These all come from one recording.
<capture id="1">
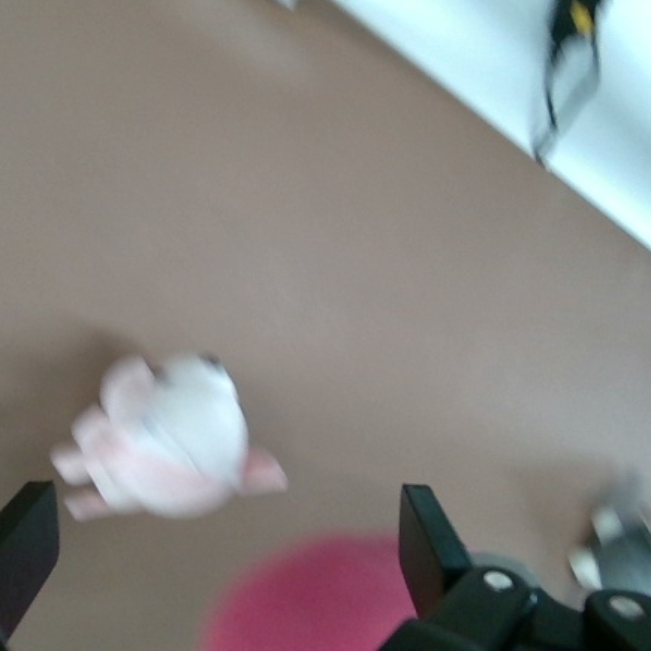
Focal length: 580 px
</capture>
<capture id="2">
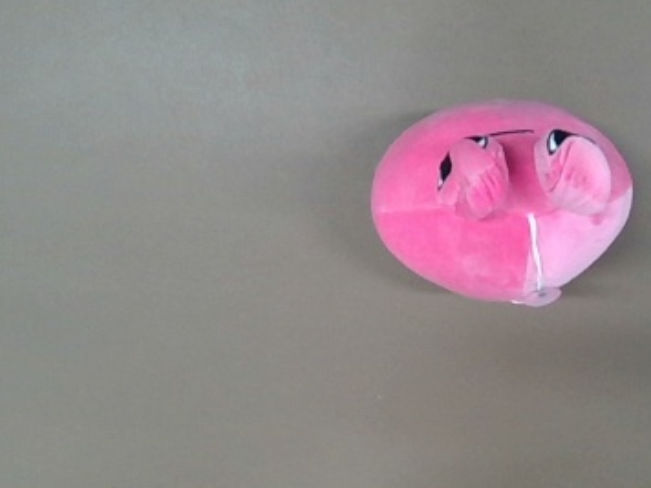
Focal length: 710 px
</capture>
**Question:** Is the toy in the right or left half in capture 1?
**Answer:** left

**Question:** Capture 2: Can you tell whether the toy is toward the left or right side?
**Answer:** right

